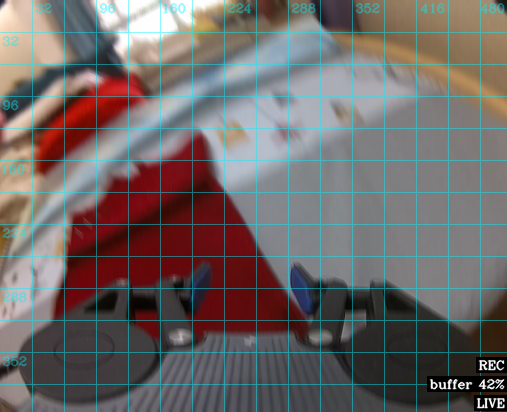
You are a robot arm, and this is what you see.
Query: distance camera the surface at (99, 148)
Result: 80.0 cm
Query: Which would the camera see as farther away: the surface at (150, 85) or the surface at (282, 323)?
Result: The surface at (150, 85)
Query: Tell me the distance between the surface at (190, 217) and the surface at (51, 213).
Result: 78.2 cm
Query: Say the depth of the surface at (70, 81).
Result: 69.9 cm
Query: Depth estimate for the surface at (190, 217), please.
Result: 37.9 cm
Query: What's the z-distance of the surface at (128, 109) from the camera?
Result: 76.4 cm
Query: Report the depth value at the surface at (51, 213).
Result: 70.6 cm
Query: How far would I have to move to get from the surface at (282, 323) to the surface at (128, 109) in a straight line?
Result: 89.4 cm
